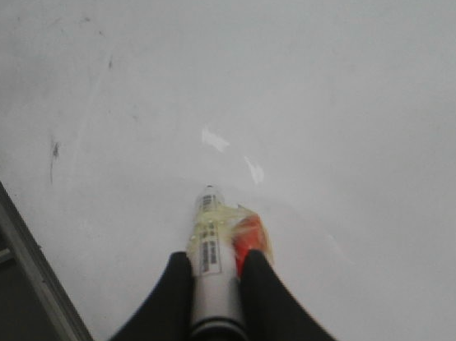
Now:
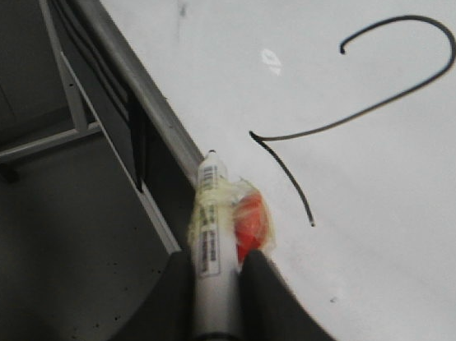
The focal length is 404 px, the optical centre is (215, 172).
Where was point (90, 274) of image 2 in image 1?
out of view
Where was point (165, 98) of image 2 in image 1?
[39, 246]
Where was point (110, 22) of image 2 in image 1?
out of view
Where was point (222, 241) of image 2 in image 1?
moved
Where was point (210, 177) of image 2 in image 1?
moved
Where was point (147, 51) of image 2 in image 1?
[21, 194]
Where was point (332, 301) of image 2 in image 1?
out of view
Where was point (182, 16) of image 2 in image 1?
[55, 156]
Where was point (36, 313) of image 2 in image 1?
out of view
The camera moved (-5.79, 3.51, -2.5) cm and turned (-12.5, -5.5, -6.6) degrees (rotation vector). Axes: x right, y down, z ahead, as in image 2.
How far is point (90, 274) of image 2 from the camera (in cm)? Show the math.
In image 1: out of view, so can't triangulate
Depth by eye ≈ 112.8 cm
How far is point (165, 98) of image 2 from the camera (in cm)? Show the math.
In image 1: (39, 246)
Lens distortion: small
With the camera's turn undone = (39, 246) rotated by (12.5, 5.5, 6.6) degrees = (83, 139)
Shift in x = 83 − 165 = -82 px
Pixels from centre = 83 − 215 = -132 px
Depth = (focal length × move right − pixels from centre × move ahead) / shift = (404 × (-5.79) − (-132) × (-2.5)) / (-82) = (-2339.16 − 330) / (-82) = -2669.16 / (-82) = 32.6 cm
